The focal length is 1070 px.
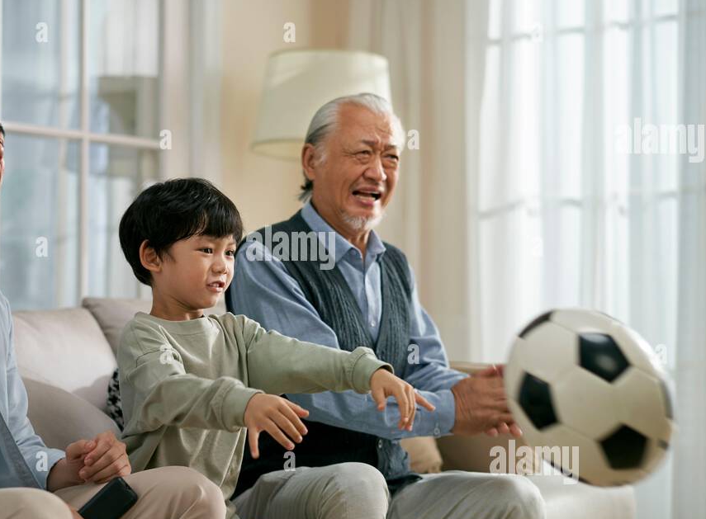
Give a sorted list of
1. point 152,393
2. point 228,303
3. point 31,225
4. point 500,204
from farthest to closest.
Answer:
point 500,204 → point 31,225 → point 228,303 → point 152,393

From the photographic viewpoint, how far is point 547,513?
2296 mm

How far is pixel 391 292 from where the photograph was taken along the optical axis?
2.23 meters

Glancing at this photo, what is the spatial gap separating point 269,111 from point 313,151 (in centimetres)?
123

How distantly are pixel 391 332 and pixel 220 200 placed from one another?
1.77 ft

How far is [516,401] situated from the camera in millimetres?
1687

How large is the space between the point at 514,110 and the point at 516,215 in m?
0.36

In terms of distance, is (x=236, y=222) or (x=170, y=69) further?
(x=170, y=69)

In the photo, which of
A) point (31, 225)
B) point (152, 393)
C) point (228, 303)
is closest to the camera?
point (152, 393)

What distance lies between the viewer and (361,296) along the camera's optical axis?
2171 mm

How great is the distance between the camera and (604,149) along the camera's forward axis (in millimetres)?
3506

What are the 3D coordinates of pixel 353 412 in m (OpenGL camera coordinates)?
(0.00, -0.27, -1.91)

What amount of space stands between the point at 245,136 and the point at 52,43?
83 cm

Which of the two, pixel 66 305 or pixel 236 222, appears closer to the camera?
pixel 236 222

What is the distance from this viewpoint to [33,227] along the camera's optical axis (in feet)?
10.3

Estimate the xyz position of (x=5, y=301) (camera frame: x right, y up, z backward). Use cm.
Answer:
(-57, -7, -172)

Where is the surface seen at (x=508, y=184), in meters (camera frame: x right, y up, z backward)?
(0.53, 0.26, -3.70)

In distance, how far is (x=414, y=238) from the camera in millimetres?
3864

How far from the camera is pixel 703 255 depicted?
10.9ft

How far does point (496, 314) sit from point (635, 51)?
3.16 feet

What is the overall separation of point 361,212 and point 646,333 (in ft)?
5.03

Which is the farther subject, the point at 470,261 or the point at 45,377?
the point at 470,261

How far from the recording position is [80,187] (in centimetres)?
325
